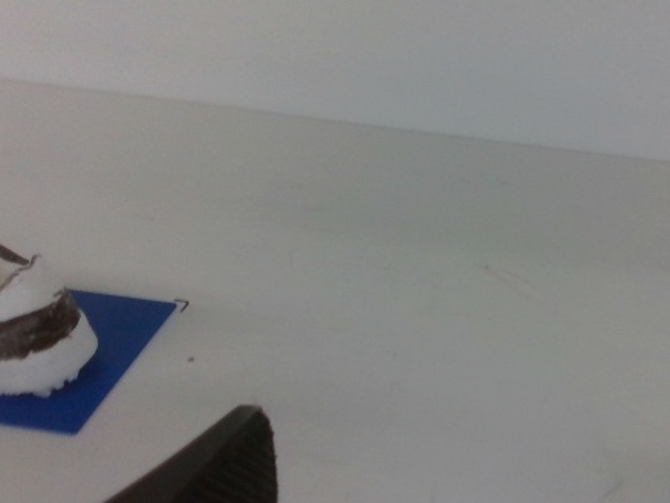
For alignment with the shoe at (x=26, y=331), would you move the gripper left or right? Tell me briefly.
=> That's left.
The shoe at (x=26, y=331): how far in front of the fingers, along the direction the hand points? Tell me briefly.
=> Around 7.0 inches to go.
